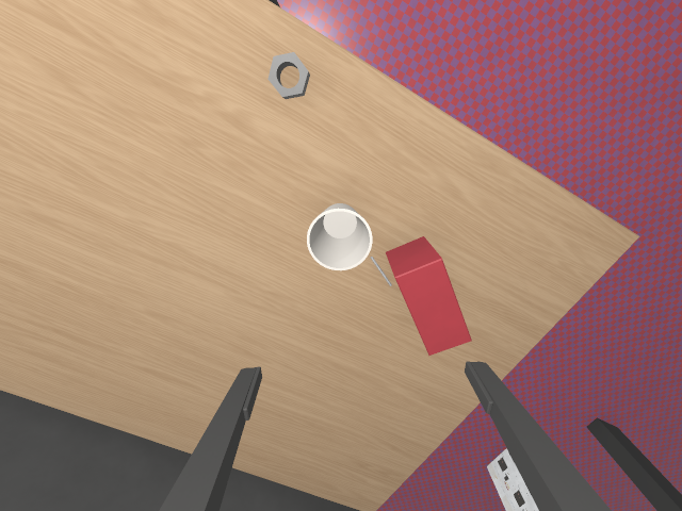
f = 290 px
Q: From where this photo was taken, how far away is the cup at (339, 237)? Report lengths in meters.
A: Its depth is about 0.399 m.
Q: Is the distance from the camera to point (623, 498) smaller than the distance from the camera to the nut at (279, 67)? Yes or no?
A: no
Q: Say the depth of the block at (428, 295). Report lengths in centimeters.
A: It's 34.3 cm away.
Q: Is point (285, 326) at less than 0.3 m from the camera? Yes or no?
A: no
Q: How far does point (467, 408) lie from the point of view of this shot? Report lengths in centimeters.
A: I'd estimate 51.9 cm.
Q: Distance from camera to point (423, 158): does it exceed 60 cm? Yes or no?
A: no
